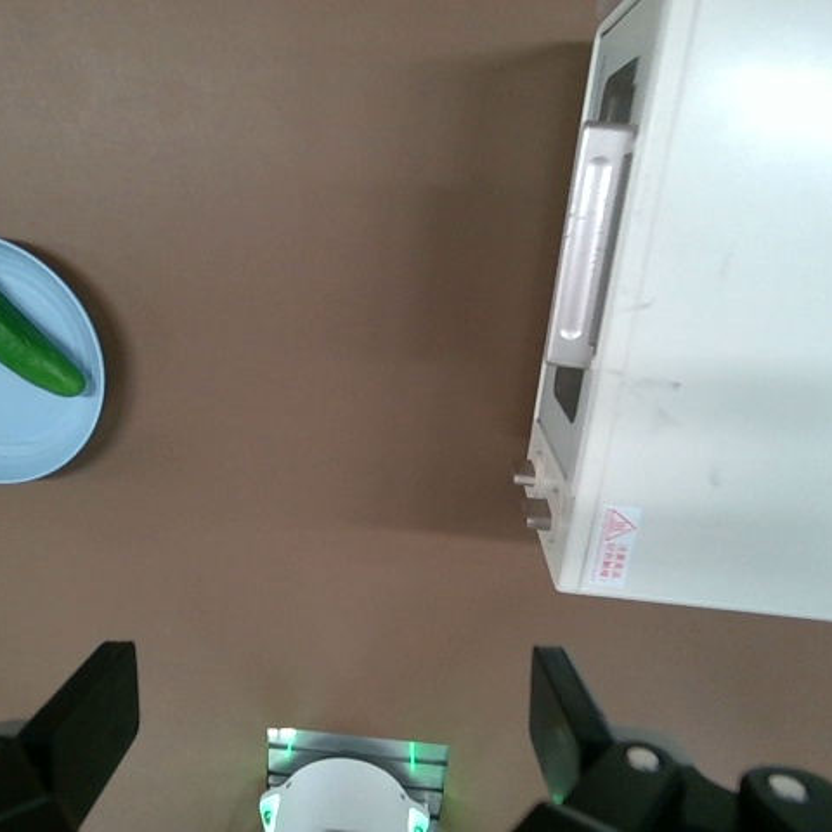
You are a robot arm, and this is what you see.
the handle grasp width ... 26 mm
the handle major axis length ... 133 mm
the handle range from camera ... 353 mm
